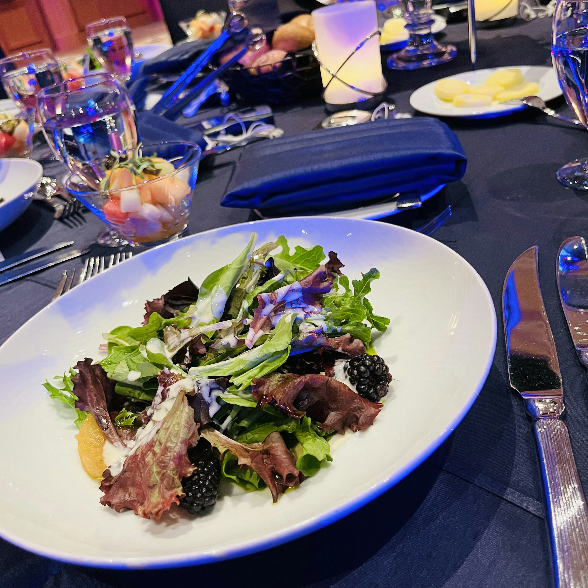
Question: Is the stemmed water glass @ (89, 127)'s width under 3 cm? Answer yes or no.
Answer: no

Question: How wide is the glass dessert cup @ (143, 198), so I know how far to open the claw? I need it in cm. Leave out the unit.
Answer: 8.9

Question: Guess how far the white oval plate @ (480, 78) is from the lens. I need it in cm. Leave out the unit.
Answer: 80.4

